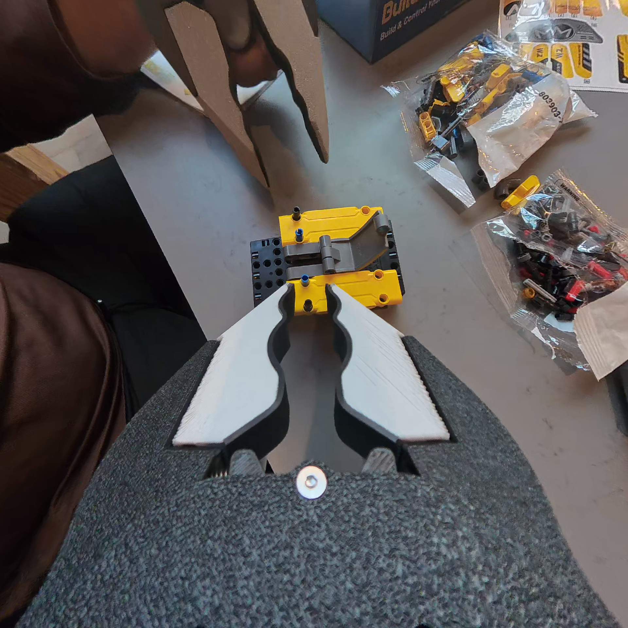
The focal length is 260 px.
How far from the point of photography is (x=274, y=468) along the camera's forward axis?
18.3 centimetres

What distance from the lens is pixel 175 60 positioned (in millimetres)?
155

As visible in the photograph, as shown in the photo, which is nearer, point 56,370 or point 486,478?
point 486,478

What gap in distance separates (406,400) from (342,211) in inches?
5.66

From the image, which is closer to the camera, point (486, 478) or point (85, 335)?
point (486, 478)

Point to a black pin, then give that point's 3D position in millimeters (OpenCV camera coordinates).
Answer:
(307, 304), at (-4, -6, 166)

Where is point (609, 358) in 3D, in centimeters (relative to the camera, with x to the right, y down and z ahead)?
(17.8, 2.7, 15.9)

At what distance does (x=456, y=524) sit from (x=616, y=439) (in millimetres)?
210

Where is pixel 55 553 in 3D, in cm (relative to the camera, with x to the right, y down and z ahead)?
(-25.2, 23.4, 25.7)

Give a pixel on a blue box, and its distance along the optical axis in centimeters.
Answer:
(408, 24), 24.0 centimeters

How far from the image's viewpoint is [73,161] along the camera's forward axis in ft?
3.836

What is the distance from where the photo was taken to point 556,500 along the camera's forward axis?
0.163 m

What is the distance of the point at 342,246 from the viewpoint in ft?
0.576

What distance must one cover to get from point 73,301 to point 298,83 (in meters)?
0.320

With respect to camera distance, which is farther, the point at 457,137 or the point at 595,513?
the point at 457,137

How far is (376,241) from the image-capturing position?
0.508 ft

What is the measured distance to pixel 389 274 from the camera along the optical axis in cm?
17.1

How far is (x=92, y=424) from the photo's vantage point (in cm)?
26.1

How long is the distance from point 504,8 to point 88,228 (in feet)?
1.764
